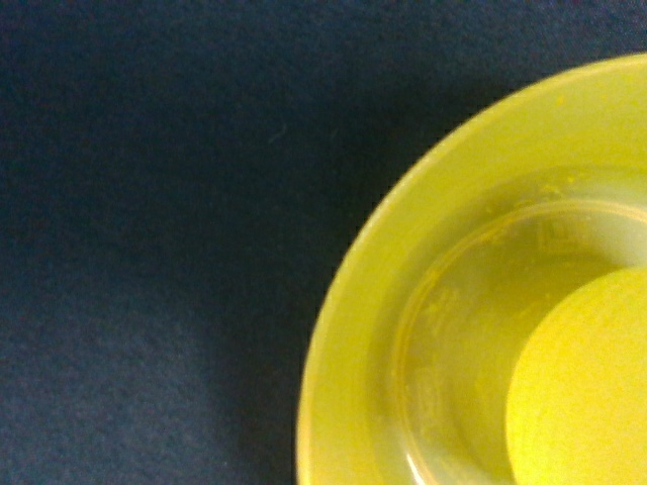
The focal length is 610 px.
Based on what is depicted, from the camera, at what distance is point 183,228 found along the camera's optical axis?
14.0 cm

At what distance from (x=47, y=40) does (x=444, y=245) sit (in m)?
0.101

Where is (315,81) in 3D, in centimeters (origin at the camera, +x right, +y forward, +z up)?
(-0.2, 14.0, 3.7)

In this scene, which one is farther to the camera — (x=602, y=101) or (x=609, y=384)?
(x=609, y=384)

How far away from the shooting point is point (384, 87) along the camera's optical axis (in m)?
0.140

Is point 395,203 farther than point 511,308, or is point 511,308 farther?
point 511,308

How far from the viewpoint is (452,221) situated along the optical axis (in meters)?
0.132

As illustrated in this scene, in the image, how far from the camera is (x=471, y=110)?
140 mm

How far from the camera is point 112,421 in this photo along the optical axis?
14.0 centimetres

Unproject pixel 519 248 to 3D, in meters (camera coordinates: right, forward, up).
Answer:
(0.043, 0.137, -0.001)

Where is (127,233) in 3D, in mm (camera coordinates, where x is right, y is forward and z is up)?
(-45, 140, 2)

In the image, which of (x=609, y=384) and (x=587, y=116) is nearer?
(x=587, y=116)

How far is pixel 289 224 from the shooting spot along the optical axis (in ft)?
0.459

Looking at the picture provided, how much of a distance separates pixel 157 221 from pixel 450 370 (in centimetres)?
7.4

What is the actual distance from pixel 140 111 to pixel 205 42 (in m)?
0.022

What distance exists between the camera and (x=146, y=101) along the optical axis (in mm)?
140

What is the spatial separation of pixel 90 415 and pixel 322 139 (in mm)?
82

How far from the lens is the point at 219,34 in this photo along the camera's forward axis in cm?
14.0

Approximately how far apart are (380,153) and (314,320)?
0.135 feet

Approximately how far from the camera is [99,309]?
0.140m

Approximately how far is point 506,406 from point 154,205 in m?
0.091
